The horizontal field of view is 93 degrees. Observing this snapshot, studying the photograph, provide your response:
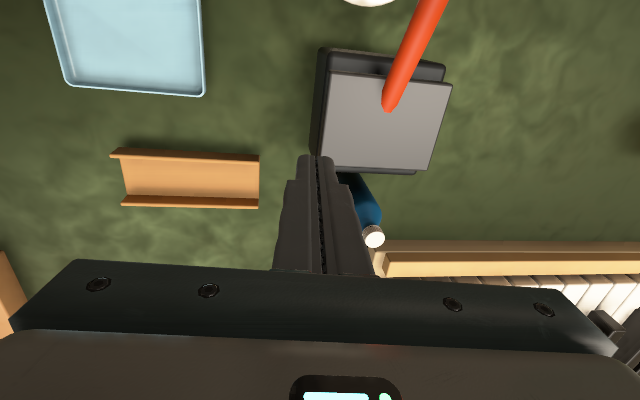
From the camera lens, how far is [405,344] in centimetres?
6.5

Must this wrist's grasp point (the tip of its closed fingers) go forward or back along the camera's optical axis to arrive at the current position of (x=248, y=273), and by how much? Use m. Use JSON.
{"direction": "back", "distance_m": 0.131}

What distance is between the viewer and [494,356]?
6.2 cm

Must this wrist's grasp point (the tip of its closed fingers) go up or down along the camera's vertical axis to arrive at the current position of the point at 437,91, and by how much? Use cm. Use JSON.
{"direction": "up", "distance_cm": 11.7}

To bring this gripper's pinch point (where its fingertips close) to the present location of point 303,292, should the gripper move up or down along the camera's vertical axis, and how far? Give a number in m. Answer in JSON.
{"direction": "down", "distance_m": 0.041}

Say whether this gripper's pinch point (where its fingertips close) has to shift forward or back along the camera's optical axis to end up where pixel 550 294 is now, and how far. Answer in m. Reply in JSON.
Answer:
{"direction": "back", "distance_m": 0.125}

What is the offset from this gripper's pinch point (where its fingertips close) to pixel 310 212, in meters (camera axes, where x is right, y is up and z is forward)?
(0.000, -0.024, -0.077)

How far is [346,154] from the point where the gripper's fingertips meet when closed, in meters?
0.21

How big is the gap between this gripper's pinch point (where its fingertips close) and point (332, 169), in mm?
27

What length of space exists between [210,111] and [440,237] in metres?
0.53

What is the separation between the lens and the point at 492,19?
46.6 centimetres

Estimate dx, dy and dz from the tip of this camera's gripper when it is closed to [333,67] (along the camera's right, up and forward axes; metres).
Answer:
(0.021, 0.144, 0.167)

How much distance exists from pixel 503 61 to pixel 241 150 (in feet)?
1.50

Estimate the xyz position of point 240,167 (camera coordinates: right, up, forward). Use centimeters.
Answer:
(-13.6, 5.5, 52.1)

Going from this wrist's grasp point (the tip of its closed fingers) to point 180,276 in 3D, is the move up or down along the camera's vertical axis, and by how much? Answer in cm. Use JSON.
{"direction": "down", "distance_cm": 3.7}

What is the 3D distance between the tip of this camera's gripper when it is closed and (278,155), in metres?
0.33

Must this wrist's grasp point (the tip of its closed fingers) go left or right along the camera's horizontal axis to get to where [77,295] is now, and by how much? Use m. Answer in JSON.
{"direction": "left", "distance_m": 0.048}

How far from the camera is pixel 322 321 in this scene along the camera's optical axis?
6.6cm

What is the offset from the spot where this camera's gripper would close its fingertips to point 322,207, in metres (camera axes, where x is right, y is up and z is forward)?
(0.005, -0.022, -0.070)

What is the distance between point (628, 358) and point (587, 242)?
313 mm
